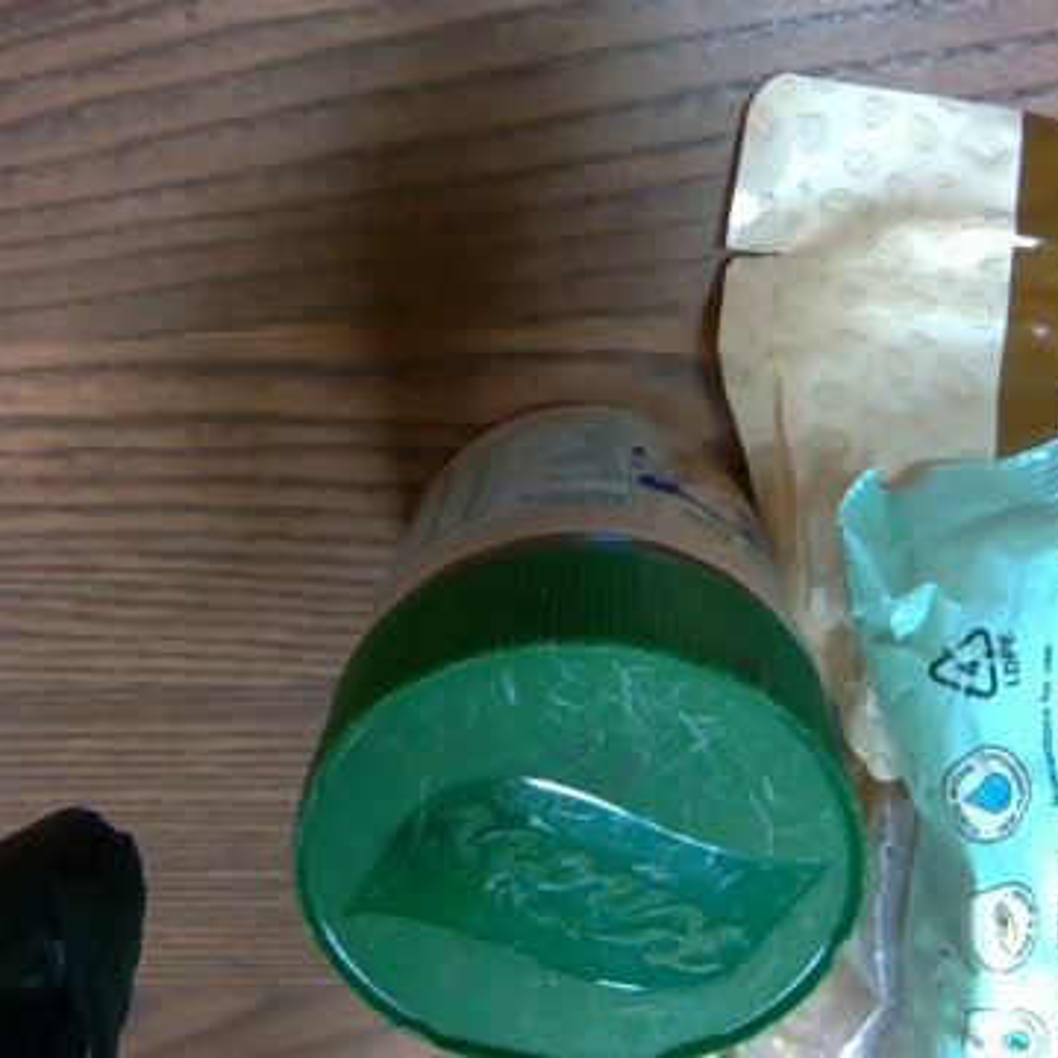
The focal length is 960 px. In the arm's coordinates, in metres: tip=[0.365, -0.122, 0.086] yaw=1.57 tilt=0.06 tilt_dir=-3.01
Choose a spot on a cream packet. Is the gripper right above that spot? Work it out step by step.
Cream packet: at (1038, 277)
Going straight down, the gripper lands at: (579, 812)
Offset right in the picture ~ 0.068 m
Offset up in the picture ~ 0.049 m
Picture right, in the arm's axes = (cos(yaw), sin(yaw)) = (cos(1.57), sin(1.57)) = (0.001, 1.000)
Picture up, in the arm's axes = (-sin(yaw), cos(yaw)) = (-1.000, 0.001)
Move = offset right * picture right + offset up * picture up = 0.068 * (0.001, 1.000) + 0.049 * (-1.000, 0.001) = (-0.049, 0.068) m
Target = tip + move = (0.365, -0.122) + (-0.049, 0.068) = (0.316, -0.054) m
Length of the move = sqrt((-0.049)**2 + 0.068**2) = 0.084 m
Lined up (within 0.02 m)? 0.084 >= 0.02, so no
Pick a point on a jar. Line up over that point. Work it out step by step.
Jar: at (574, 847)
Going straight down, the gripper lands at: (579, 812)
Offset right in the picture ~ 0.000 m
Offset up in the picture ~ -0.005 m
Picture right, in the arm's axes = (cos(yaw), sin(yaw)) = (cos(1.57), sin(1.57)) = (0.001, 1.000)
Picture up, in the arm's axes = (-sin(yaw), cos(yaw)) = (-1.000, 0.001)
Move = offset right * picture right + offset up * picture up = 0.000 * (0.001, 1.000) + (-0.005) * (-1.000, 0.001) = (0.005, 0.000) m
Target = tip + move = (0.365, -0.122) + (0.005, 0.000) = (0.370, -0.122) m
Length of the move = sqrt(0.005**2 + 0.000**2) = 0.005 m
Already lined up (within 0.02 m)? 0.005 < 0.02, so yes
